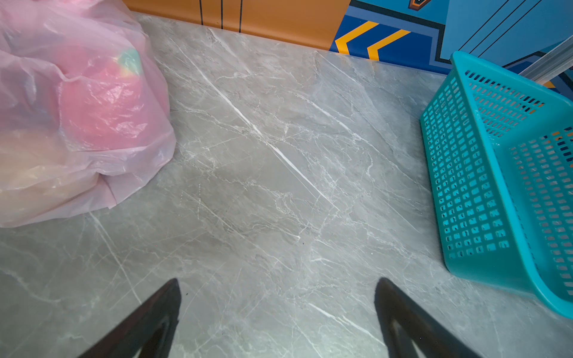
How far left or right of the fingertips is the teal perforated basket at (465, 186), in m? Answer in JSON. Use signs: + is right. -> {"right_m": 0.248}
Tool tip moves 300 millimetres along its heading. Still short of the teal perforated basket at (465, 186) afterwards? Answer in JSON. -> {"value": false}
